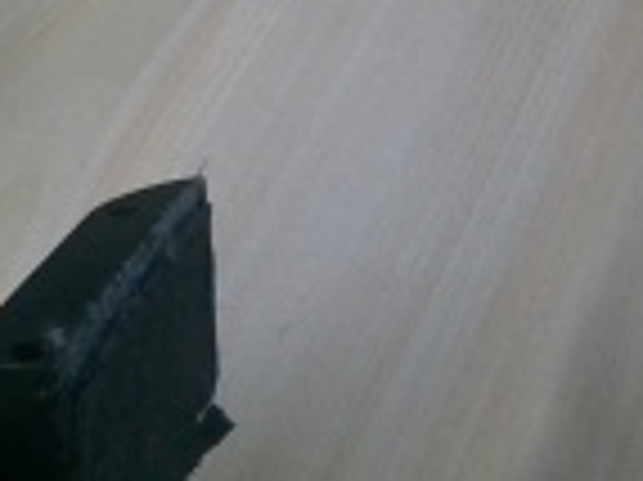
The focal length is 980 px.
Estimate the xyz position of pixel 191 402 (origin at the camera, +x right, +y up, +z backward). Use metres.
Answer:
(-0.012, -0.015, -0.096)

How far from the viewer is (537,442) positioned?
16.6cm

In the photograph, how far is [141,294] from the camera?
0.084 metres

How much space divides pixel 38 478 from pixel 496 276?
0.122 m

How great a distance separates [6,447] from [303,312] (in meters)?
0.114

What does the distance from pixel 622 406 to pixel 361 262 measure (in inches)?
2.19

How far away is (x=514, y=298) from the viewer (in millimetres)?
180

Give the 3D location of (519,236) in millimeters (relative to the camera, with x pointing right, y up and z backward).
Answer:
(39, 1, -186)

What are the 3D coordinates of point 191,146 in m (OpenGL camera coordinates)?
(-0.027, 0.020, -0.210)

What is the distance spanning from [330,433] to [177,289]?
87 mm

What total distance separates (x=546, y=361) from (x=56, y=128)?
11.7 centimetres

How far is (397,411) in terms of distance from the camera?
0.567 ft

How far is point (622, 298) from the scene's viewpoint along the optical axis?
0.176 metres

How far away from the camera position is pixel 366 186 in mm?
197

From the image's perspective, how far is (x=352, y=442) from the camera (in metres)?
0.172

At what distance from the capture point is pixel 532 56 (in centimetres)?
20.7

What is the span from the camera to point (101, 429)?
76 millimetres

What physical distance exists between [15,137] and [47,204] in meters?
0.021
